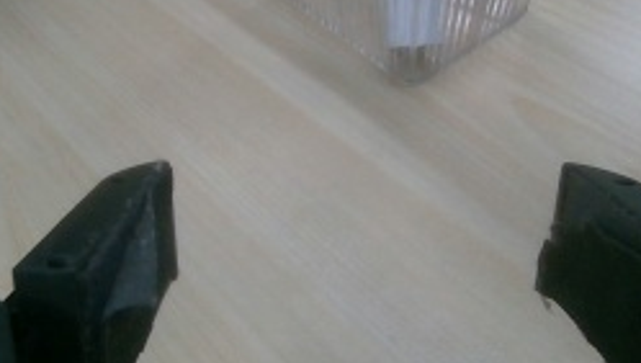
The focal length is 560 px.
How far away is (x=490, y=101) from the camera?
0.235 m

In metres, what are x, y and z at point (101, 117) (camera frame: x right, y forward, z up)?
(-0.097, 0.246, 0.029)

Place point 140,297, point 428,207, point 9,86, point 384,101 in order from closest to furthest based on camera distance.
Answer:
point 140,297, point 428,207, point 384,101, point 9,86

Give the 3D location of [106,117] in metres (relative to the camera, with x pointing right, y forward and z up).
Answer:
(-0.095, 0.246, 0.029)

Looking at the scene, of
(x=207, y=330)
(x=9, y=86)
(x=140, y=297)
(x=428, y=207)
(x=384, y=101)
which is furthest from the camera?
(x=9, y=86)

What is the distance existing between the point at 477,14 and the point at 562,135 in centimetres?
6.0

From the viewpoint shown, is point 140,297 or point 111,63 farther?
point 111,63

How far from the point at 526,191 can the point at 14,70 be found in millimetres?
240

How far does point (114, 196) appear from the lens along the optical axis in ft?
0.274

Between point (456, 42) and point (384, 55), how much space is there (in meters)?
0.031

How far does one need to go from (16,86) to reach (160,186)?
0.212m

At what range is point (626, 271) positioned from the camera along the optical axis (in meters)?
0.080

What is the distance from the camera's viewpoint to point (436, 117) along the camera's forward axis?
9.13 inches

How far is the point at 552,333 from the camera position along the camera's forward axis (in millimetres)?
180

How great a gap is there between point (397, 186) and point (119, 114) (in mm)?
126

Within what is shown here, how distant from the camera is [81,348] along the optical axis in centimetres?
6.7

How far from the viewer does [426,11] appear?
0.678 ft

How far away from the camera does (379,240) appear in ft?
0.664

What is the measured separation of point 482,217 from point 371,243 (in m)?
0.041

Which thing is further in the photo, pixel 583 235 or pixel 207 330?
pixel 207 330

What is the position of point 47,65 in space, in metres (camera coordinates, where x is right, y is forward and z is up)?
(-0.133, 0.267, 0.057)

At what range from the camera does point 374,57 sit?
0.248 metres

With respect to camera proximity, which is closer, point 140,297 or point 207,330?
point 140,297
